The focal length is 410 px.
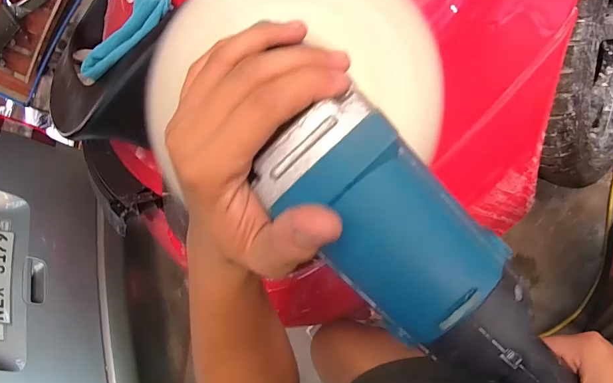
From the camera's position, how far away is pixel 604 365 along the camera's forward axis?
213 millimetres

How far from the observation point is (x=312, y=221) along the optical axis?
0.164 metres

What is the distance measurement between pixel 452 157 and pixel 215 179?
293 millimetres

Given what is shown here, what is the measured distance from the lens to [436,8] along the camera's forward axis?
0.384m

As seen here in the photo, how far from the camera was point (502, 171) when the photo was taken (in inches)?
17.81

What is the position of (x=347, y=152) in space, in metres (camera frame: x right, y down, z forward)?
(0.020, -0.019, 0.202)

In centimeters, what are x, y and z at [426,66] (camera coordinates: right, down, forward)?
(9.3, -9.9, 30.4)

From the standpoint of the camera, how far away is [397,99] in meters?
0.301

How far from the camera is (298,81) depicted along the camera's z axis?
19.0 centimetres

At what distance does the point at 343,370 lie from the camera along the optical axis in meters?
0.653

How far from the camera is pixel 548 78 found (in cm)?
37.3

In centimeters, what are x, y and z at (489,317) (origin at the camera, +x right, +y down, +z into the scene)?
(9.8, 7.3, 20.5)

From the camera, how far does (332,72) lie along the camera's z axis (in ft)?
0.656
